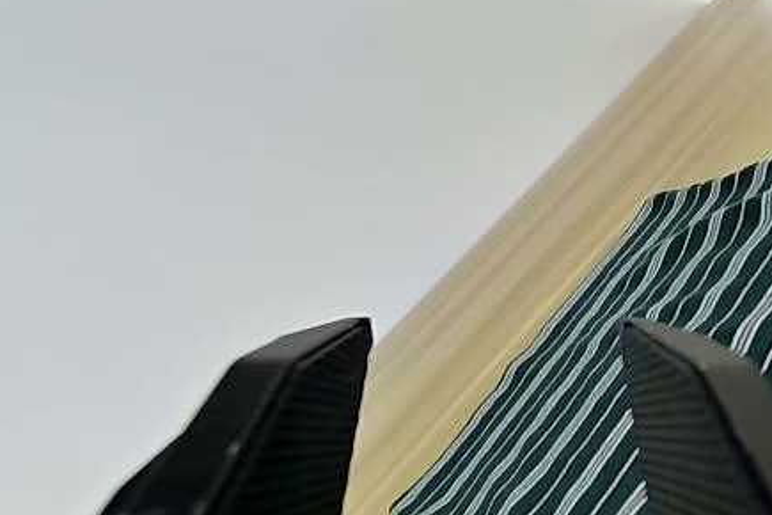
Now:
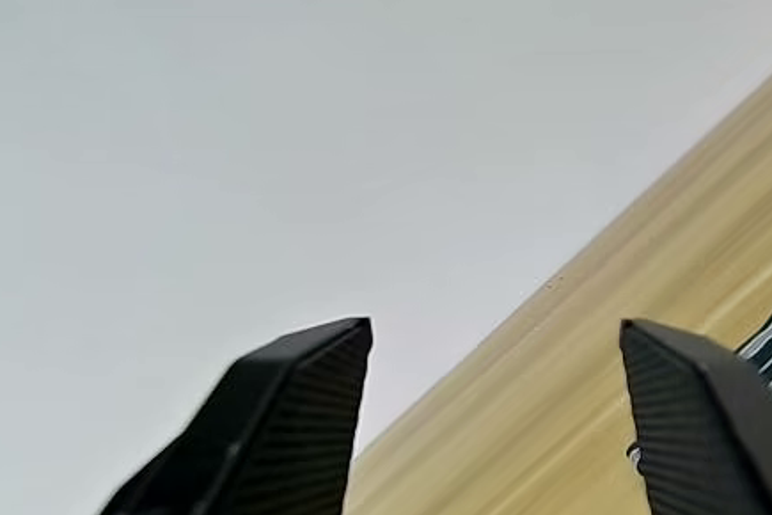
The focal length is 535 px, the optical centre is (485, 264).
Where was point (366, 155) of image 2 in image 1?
[148, 242]
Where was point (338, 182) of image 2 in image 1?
[115, 270]
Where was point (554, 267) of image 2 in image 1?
hidden
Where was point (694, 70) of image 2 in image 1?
[465, 163]
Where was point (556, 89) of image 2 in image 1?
[345, 179]
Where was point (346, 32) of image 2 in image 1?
[123, 124]
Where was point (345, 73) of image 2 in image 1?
[122, 163]
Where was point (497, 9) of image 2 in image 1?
[284, 108]
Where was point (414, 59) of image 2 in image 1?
[199, 150]
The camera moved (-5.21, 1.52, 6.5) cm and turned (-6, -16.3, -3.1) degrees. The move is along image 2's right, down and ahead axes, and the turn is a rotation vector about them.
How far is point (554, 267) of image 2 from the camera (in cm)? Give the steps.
In image 1: hidden, so can't triangulate
Estimated depth ≈ 62.4 cm
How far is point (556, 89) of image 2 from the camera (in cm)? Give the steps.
In image 1: (345, 179)
Lens distortion: small
Corrected for the turn = (345, 179) rotated by (6, 16.3, 3.1) degrees = (505, 120)
Shift in x = 505 − 556 = -51 px
Pixels from centre = 505 − 485 = 20 px
Depth = (focal length × move right − pixels from centre × move ahead) / shift = (535 × (-5.21) − 20 × 6.5) / (-51) = (-2787.35 − 130) / (-51) = -2917.35 / (-51) = 57.2 cm
